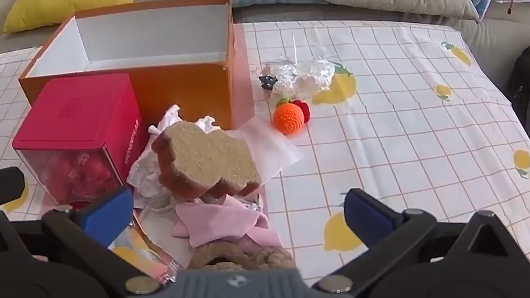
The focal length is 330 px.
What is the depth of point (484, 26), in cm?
73.0
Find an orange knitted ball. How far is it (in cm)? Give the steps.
Pixel: (287, 118)
Endpoints: (274, 111), (302, 125)
Span in pixels = sqrt((302 - 274)**2 + (125 - 111)**2) = 31 px
Real span ~ 4.1 cm
Distance from the camera = focal length * real span / span in pixels = 330 * 4.1 / 31 = 43.6 cm
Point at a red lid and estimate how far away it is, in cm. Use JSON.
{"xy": [73, 112], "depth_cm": 31.5}
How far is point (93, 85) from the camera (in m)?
0.349
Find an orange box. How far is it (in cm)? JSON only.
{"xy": [182, 53], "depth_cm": 58.7}
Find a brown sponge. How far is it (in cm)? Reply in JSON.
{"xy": [197, 162], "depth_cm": 30.8}
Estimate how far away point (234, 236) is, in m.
0.299
